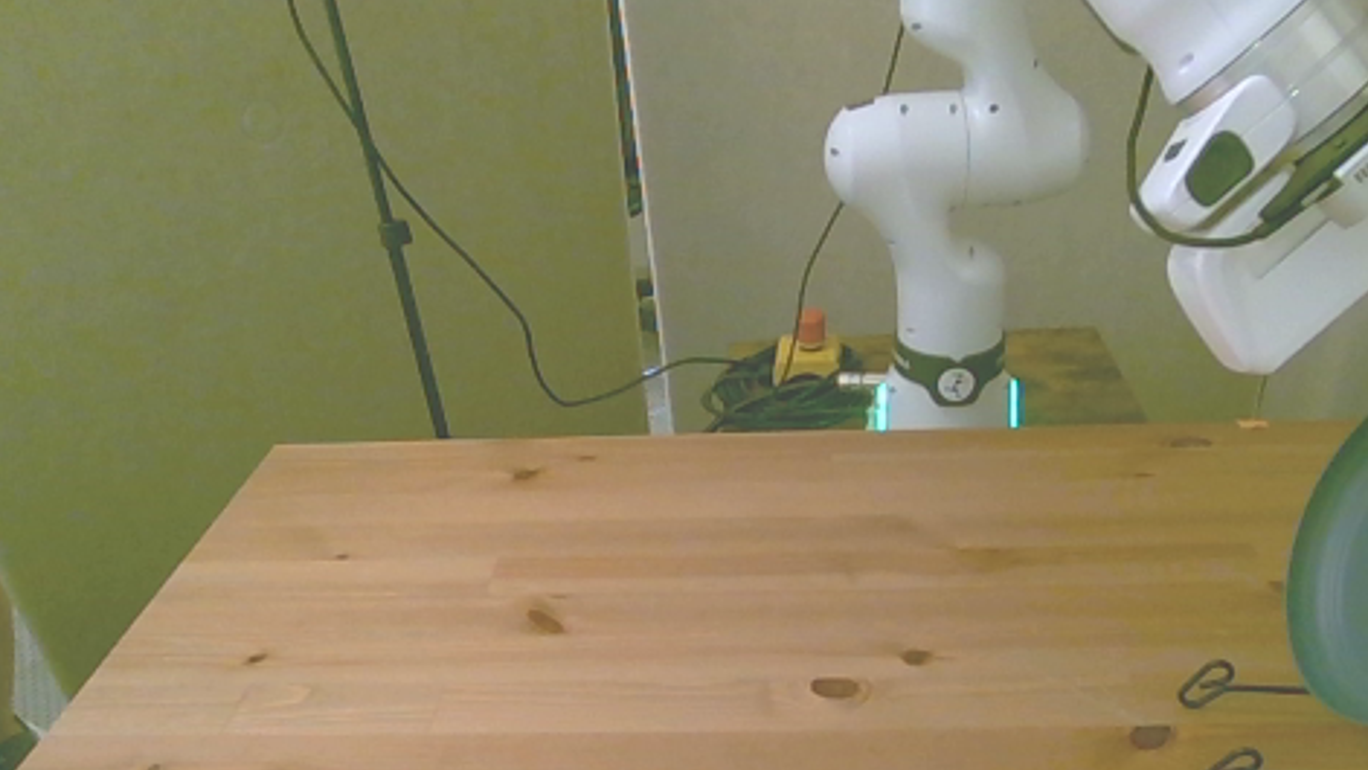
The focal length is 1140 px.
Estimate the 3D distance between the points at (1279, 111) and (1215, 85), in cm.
3.0
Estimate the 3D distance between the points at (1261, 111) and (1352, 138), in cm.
4.5
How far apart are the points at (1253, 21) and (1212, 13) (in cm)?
1.7
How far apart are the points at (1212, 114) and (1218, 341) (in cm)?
10.3
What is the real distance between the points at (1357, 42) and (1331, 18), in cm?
1.5
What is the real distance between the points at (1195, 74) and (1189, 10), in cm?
2.7
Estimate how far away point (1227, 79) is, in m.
0.50
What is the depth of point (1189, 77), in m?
0.51
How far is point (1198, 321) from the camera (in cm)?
55.2
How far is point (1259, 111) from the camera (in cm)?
49.8
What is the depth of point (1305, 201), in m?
0.53
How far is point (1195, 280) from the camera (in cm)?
52.8
